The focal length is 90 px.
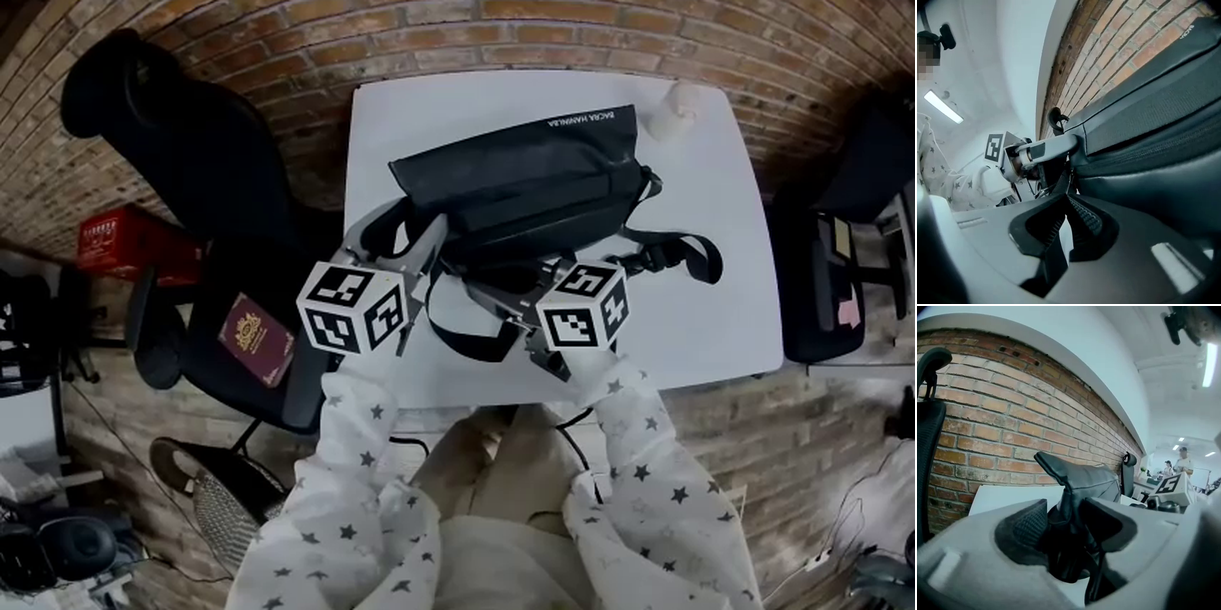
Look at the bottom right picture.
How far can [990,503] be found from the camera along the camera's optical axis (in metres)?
0.24

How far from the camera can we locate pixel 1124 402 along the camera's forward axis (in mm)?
618

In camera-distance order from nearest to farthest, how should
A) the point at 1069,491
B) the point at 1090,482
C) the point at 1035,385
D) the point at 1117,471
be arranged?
1. the point at 1069,491
2. the point at 1090,482
3. the point at 1035,385
4. the point at 1117,471

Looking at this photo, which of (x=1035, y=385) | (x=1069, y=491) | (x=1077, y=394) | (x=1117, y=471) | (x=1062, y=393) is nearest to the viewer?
(x=1069, y=491)

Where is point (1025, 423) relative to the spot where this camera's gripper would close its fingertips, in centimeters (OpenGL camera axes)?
(-20.0, 20.7, -25.0)

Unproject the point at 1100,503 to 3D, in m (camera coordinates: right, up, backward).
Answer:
(0.030, -0.044, -0.079)

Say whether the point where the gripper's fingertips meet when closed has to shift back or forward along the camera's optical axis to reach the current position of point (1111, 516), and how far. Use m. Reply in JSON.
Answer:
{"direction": "back", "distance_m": 0.053}

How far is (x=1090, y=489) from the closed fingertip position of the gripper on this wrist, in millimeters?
27

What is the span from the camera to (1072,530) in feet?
0.27

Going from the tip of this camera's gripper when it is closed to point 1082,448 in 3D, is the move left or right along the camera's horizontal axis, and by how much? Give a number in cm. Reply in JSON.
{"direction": "right", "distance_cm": 9.1}

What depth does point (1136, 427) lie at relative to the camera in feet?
3.04

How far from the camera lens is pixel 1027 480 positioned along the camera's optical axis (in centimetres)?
41.1

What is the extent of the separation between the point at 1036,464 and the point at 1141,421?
145.6 centimetres

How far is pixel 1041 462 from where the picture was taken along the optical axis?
10.2cm

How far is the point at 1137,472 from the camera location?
2099mm

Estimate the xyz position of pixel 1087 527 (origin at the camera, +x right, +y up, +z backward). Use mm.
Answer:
(22, -79, -87)

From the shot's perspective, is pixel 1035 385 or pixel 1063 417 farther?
pixel 1063 417

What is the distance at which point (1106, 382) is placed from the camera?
43.8cm

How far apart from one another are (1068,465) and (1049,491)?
0.40 metres

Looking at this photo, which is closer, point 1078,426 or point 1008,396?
point 1008,396

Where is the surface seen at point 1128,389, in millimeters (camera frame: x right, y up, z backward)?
(584, 659, -651)

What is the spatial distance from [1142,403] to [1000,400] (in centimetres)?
169.7

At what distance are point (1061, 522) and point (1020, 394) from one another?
0.47 metres

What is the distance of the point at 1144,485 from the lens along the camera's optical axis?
1.12 metres

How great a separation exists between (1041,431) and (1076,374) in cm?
40.8

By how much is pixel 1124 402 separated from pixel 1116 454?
1.876ft
